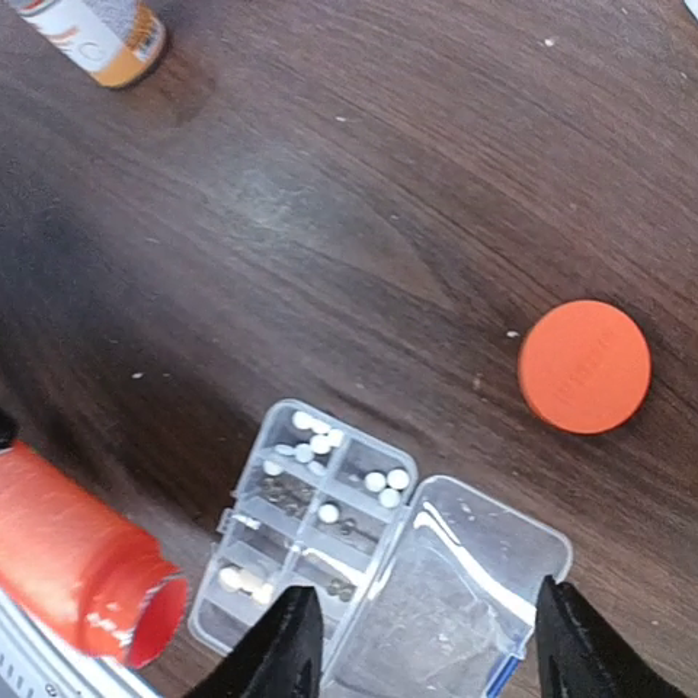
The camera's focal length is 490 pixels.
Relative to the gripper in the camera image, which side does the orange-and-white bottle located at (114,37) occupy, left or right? left
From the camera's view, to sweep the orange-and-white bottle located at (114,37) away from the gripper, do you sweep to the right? no
